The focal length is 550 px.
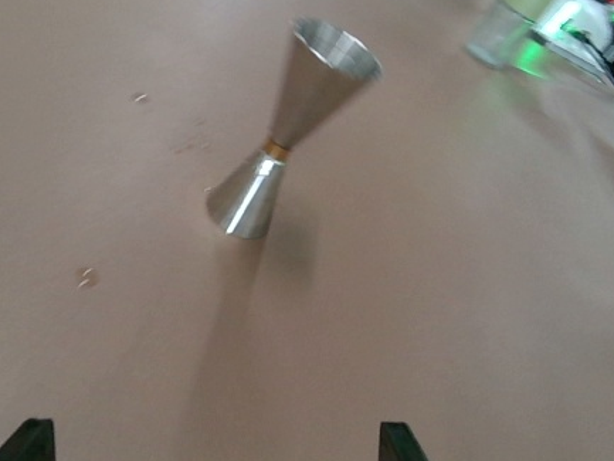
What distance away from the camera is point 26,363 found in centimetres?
19.8

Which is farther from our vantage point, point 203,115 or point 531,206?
point 531,206

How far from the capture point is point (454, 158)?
53.8 centimetres

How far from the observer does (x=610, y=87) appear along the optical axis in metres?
1.230

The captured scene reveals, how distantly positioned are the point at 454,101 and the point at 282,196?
1.240 ft

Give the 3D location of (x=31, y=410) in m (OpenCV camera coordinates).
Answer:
(-0.098, 0.064, 0.188)

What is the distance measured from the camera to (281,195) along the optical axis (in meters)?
0.356

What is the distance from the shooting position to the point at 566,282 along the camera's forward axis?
47.0 centimetres

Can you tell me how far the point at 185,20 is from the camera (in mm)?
461

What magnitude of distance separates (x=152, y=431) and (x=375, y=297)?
0.539 feet

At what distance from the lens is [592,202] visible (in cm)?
64.1

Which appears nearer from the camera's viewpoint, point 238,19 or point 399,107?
point 238,19

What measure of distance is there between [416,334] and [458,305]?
5.6 centimetres

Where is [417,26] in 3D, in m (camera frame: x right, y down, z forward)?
(0.161, -0.301, 0.821)

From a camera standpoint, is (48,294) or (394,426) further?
(48,294)

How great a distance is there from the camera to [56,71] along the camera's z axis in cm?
32.6

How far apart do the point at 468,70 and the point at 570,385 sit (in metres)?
0.527
